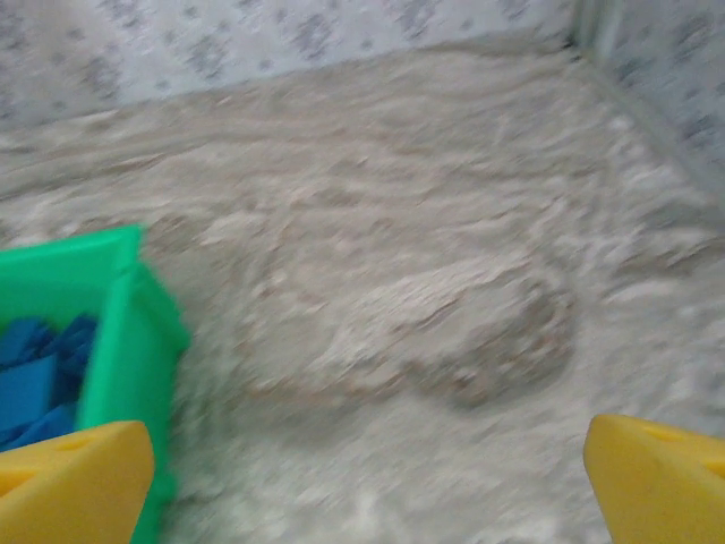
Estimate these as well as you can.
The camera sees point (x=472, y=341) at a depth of 10.5 inches.
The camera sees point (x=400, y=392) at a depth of 9.9 inches.
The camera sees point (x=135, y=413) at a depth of 8.5 inches.
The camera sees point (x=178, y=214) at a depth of 14.6 inches.
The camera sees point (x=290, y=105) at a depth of 18.1 inches.
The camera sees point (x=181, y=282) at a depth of 12.7 inches.
